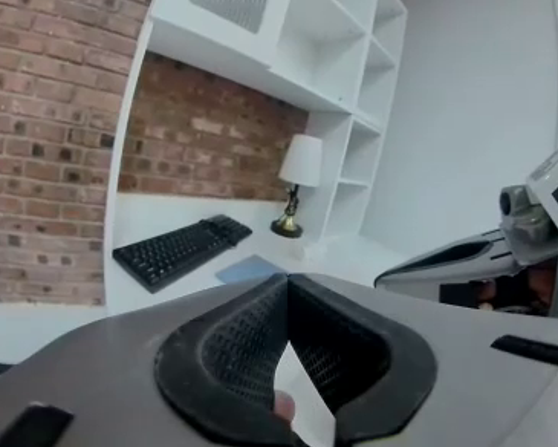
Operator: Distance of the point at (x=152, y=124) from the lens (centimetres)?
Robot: Roughly 64.2 cm from the viewpoint.
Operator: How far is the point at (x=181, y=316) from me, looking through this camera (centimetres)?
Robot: Looks like 8.1 cm.
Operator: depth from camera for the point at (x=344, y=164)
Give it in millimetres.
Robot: Somewhere near 1089 mm.
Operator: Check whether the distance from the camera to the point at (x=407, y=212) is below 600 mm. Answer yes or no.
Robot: no
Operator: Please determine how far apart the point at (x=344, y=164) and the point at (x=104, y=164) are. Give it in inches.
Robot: I get 39.5 in.
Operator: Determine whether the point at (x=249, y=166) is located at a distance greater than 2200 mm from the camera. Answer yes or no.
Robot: no
